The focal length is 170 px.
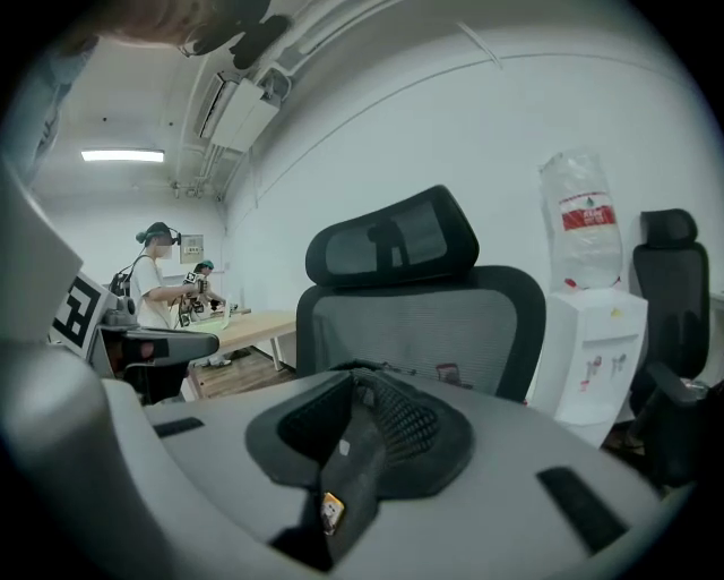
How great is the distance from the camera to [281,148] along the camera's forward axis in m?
1.386

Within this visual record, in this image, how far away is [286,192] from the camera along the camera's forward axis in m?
1.357

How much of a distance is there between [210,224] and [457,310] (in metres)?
3.900

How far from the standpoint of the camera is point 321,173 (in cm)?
108.6

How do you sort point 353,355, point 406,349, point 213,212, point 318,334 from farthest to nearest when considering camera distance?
point 213,212, point 318,334, point 353,355, point 406,349

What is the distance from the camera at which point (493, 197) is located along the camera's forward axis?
556 millimetres

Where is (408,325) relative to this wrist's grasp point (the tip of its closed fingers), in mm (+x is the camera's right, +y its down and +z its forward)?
(91, 14, 194)

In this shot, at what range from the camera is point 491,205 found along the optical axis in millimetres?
567

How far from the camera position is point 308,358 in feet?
1.382

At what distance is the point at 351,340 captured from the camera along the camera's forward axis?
372mm

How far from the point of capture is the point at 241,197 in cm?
205.5

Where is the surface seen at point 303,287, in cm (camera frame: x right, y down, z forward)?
(-47.2, -1.0, 133.6)

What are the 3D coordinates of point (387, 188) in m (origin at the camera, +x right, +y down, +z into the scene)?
(0.132, -0.528, 0.826)

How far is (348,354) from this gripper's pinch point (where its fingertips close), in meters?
0.281

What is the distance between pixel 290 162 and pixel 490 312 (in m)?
1.829

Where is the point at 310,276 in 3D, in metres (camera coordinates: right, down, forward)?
(-0.122, -0.027, 0.394)

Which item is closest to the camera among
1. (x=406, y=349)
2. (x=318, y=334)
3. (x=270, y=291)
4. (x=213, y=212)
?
(x=406, y=349)

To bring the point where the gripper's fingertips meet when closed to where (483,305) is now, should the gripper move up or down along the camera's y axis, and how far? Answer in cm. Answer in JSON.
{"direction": "up", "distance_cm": 2.8}

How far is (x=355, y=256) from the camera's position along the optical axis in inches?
14.16

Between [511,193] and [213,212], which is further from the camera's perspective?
[213,212]

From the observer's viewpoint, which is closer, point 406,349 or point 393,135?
point 406,349

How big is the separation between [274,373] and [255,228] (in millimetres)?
1711

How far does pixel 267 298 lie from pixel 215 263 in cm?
194.4

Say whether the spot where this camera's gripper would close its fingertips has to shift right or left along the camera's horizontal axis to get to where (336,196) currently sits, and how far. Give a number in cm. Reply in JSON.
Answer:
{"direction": "left", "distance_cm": 16.2}

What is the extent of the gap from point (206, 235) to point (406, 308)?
375.4 cm

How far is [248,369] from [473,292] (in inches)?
95.37

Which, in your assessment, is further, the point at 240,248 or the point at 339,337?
the point at 240,248
